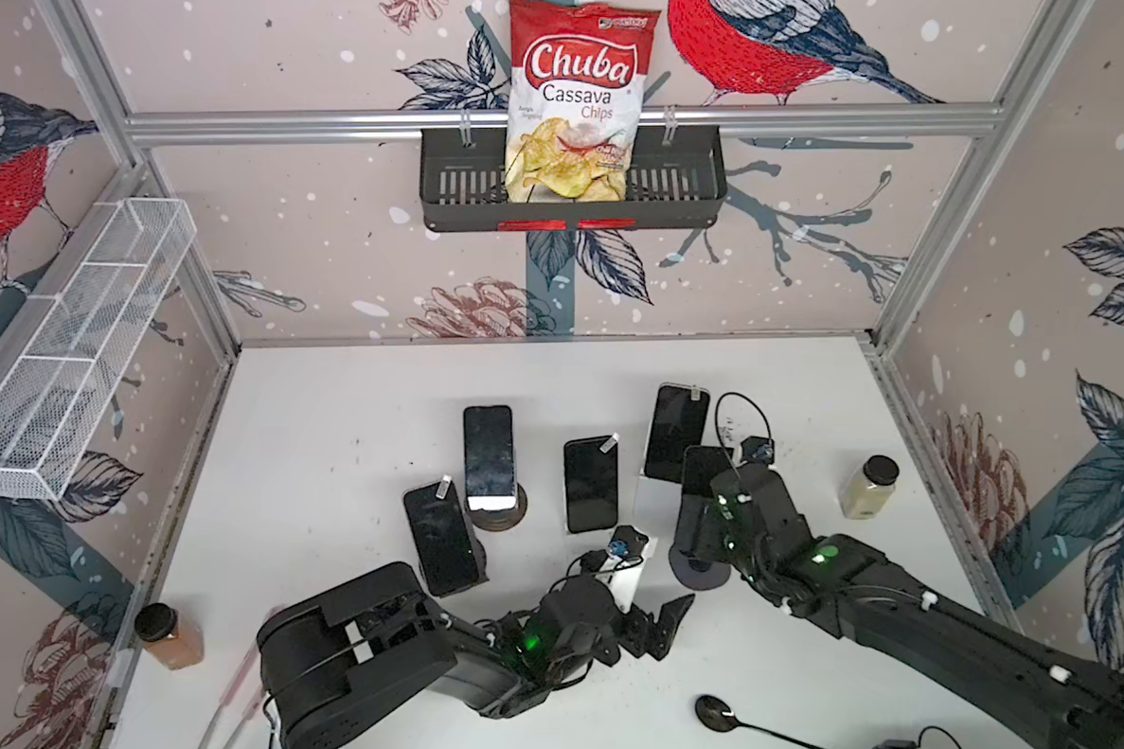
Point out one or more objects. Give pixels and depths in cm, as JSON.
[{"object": "black phone", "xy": [670, 440], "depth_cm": 97.6}, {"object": "black ladle spoon", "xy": [714, 713], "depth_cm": 81.0}, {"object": "red Chuba cassava chips bag", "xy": [577, 71], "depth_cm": 84.4}, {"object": "black phone", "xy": [444, 544], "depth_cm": 90.1}, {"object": "spice jar with black lid", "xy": [870, 487], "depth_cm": 93.7}, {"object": "brown jar with black lid", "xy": [156, 623], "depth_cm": 80.3}]
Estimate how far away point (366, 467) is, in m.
1.068
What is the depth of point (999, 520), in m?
0.985
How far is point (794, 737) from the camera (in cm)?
80.7
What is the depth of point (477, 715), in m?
0.658
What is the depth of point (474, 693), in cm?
61.5
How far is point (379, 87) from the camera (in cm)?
94.0
